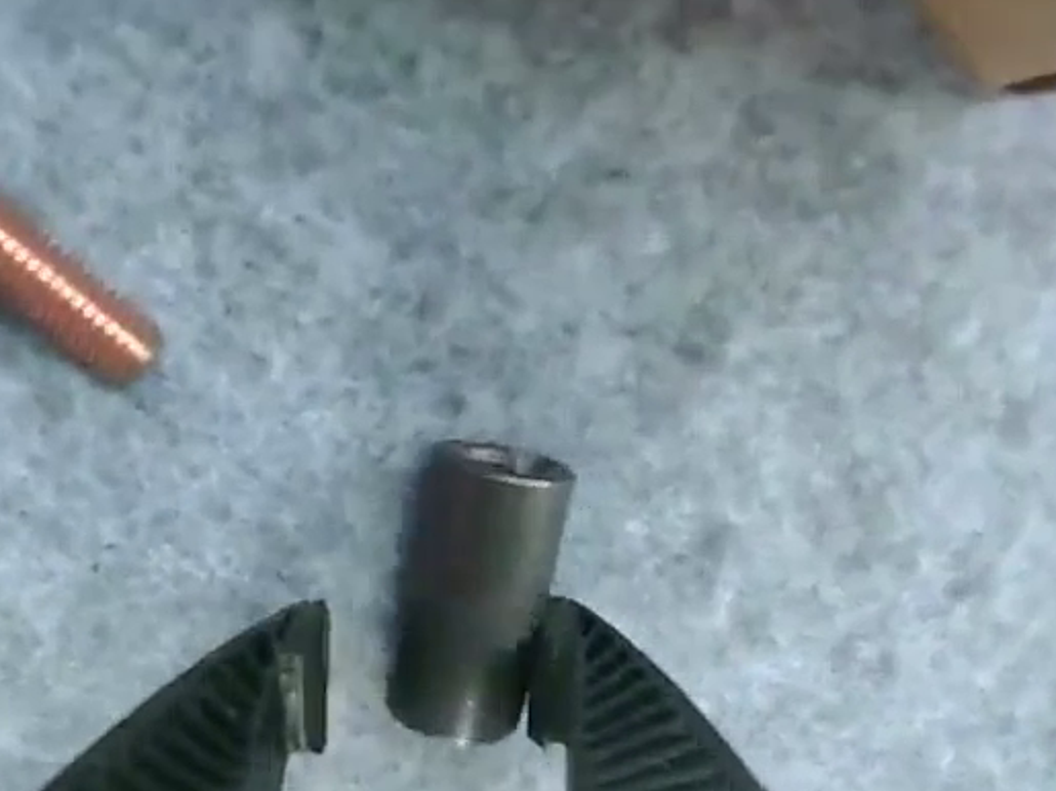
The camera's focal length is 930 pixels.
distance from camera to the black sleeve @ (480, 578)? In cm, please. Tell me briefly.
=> The black sleeve @ (480, 578) lies at roughly 10.6 cm from the camera.
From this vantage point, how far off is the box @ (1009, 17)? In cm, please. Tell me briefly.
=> From where the picture was taken, the box @ (1009, 17) is about 9.9 cm away.
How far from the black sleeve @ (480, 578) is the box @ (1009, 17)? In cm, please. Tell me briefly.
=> A string stretched from the box @ (1009, 17) to the black sleeve @ (480, 578) would measure 8.3 cm.
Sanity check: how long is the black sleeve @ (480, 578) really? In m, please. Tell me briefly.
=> The maximum extent of the black sleeve @ (480, 578) is roughly 0.036 m.
